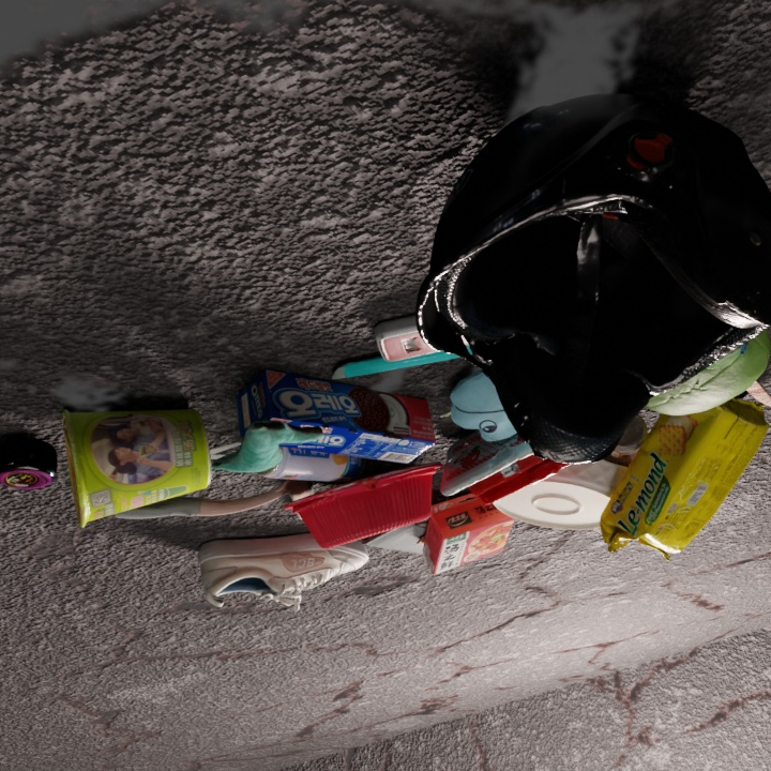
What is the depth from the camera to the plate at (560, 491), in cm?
126.7
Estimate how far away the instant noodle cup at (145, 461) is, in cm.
95.0
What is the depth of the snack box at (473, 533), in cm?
136.6
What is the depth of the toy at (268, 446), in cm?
93.3
